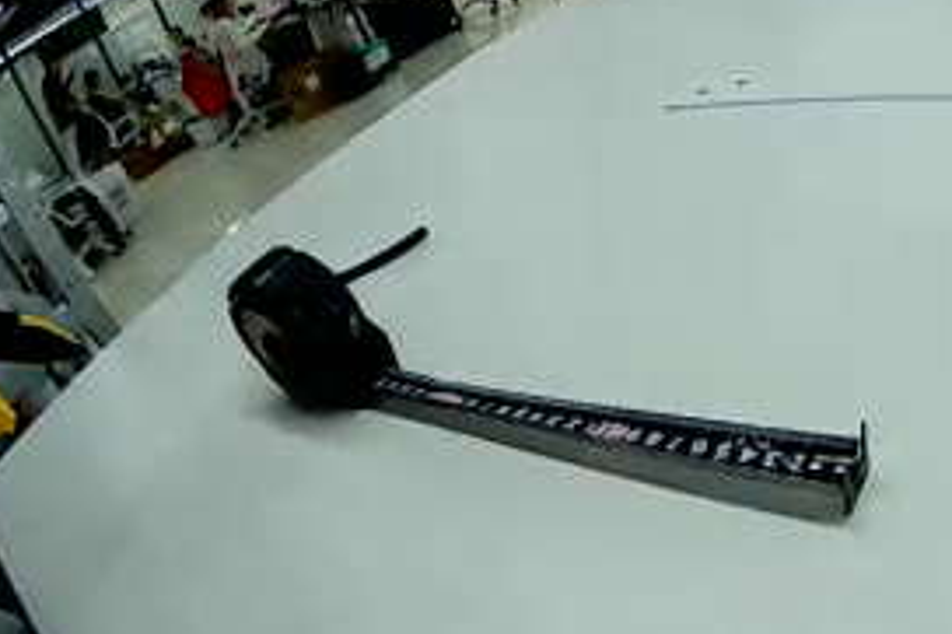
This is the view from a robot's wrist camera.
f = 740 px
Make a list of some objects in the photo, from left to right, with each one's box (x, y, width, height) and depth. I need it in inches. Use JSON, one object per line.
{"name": "white office chair", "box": [46, 179, 84, 91], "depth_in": 150.1}
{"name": "white office chair", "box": [220, 53, 67, 98], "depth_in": 187.0}
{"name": "black tape measure", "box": [228, 249, 640, 269], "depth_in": 14.4}

